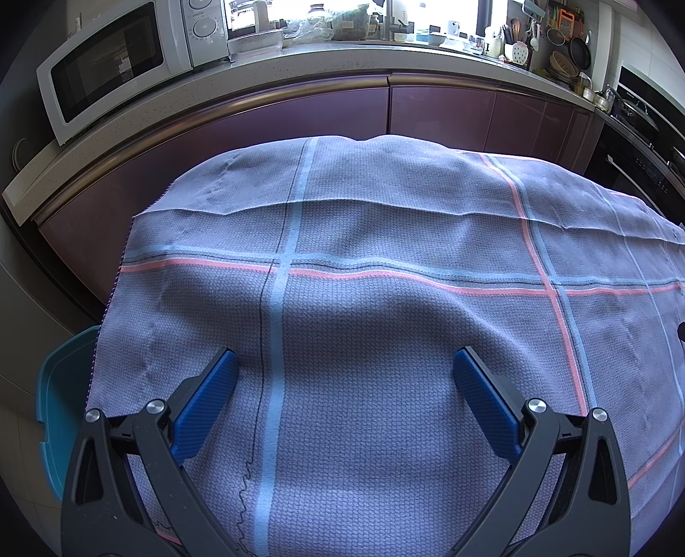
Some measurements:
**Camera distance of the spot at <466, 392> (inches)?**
3.6 in.

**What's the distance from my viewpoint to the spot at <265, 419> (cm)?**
9.4 cm.

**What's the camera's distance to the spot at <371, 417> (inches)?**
3.8 in.

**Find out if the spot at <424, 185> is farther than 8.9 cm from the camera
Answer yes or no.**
Yes.

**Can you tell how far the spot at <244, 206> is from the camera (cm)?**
16.2 cm.

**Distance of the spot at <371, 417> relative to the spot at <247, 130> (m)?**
0.410 m.

